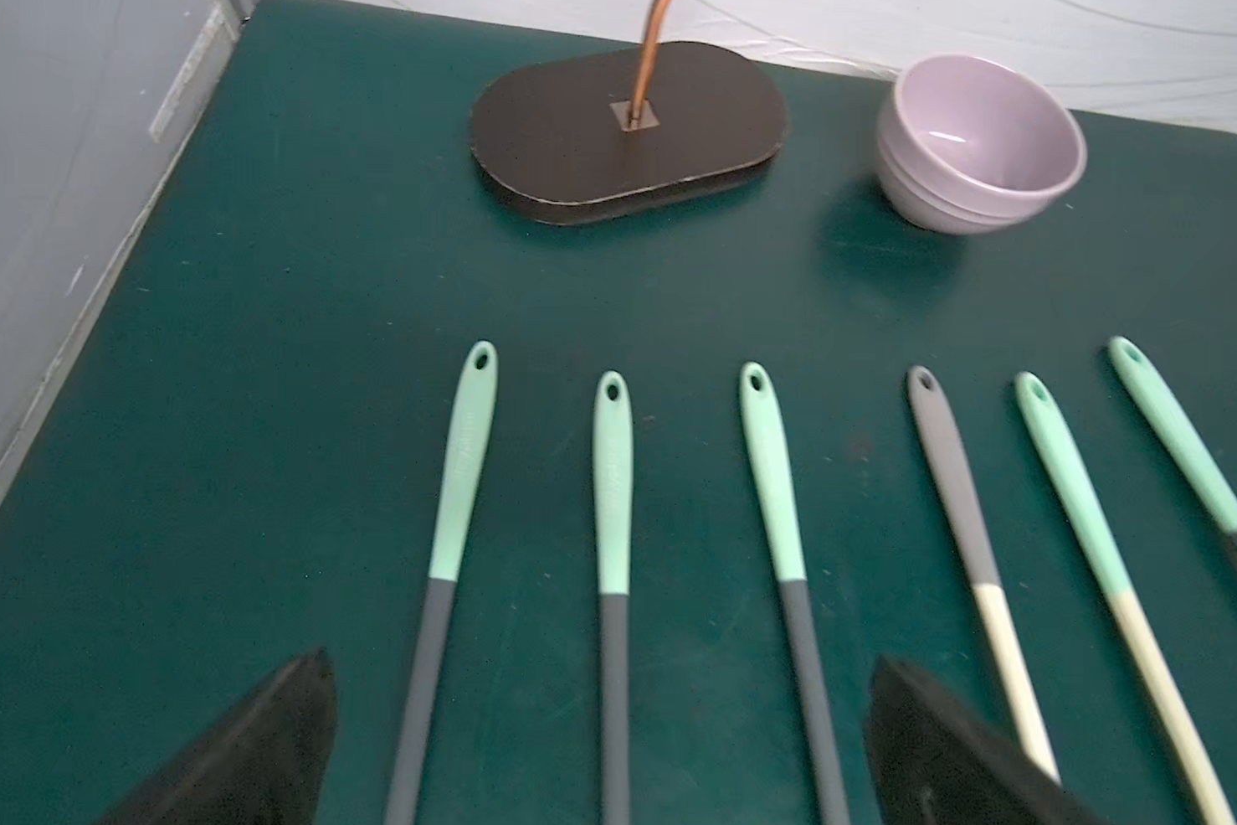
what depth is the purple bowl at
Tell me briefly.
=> It's 36.1 cm away.
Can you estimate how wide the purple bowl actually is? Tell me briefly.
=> Best guess: 11.7 cm.
